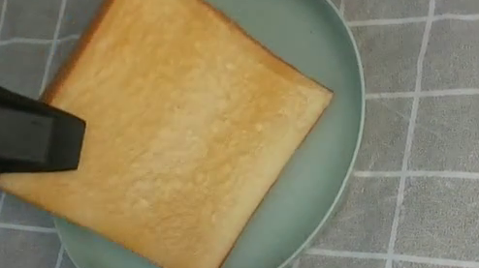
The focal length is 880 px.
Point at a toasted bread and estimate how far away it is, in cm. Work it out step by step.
Location: (201, 110)
Opposite edges: (97, 232), (234, 23)
Size in the image = √((234 − 97)² + (232 − 23)²) = 250 px
Real size ≈ 11.7 cm
Distance from the camera = focal length × real size / size in the image = 880 × 11.7 / 250 = 41.2 cm
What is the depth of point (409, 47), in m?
0.426
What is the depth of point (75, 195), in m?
0.403
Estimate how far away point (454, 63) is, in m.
0.411
